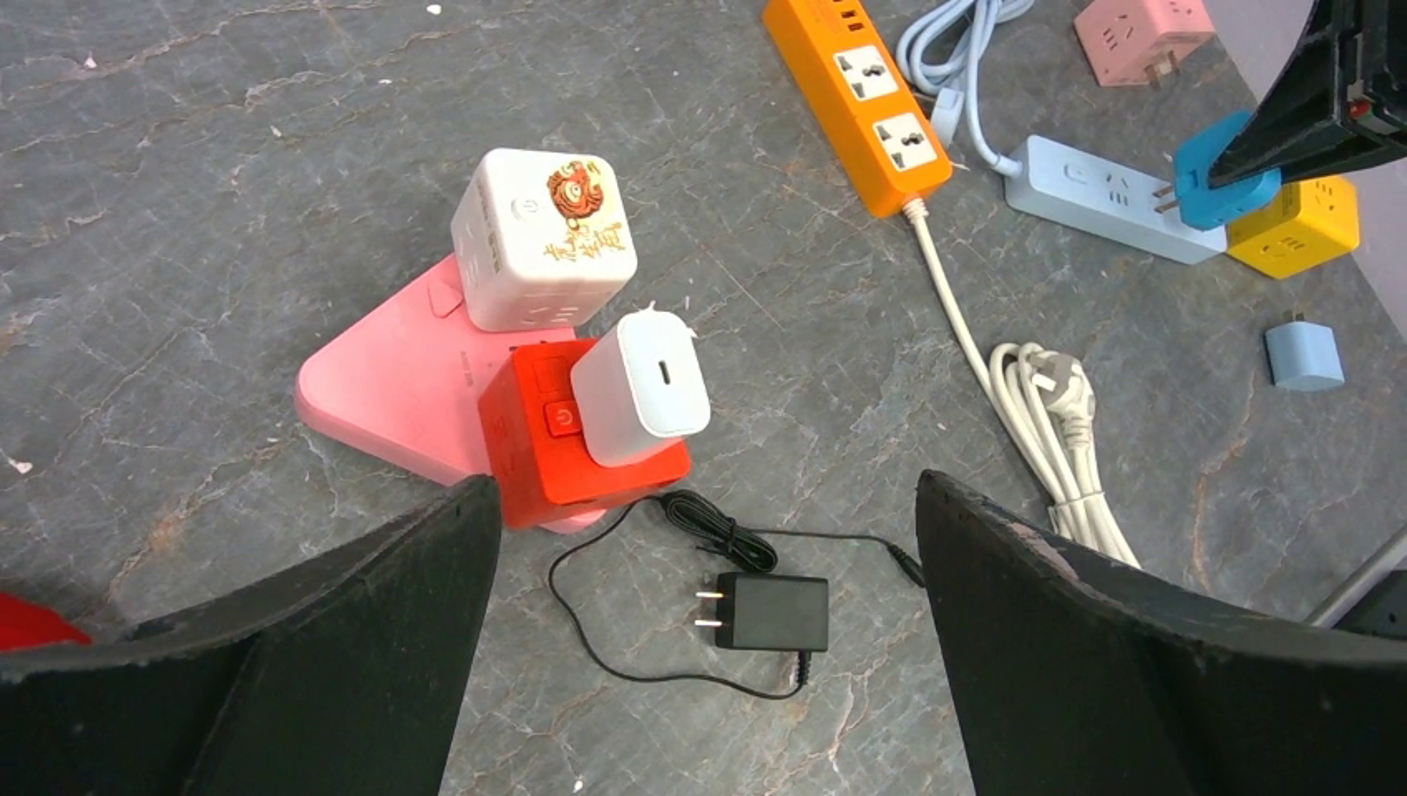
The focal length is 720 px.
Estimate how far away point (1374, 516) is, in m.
0.522
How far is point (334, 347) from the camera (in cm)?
27.9
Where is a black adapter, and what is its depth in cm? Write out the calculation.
Location: (774, 606)
Edges: (715, 609), (829, 615)
Apparent size = √((829 - 715)² + (615 - 609)²) = 114 px
Real size ≈ 5.4 cm
Depth = focal length · real size / apparent size = 720 · 5.4 / 114 = 34.1 cm
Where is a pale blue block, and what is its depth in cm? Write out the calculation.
Location: (1306, 368)
Edges: (1297, 320), (1311, 390)
Apparent size = √((1311 - 1297)² + (390 - 320)²) = 71 px
Real size ≈ 5.2 cm
Depth = focal length · real size / apparent size = 720 · 5.2 / 71 = 52.7 cm
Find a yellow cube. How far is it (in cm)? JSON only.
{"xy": [1296, 232], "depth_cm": 50.7}
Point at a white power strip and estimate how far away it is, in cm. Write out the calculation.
Location: (1072, 186)
Edges: (1106, 237), (1129, 168)
Apparent size = √((1129 - 1106)² + (237 - 168)²) = 73 px
Real size ≈ 5.0 cm
Depth = focal length · real size / apparent size = 720 · 5.0 / 73 = 49.3 cm
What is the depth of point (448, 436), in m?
0.291
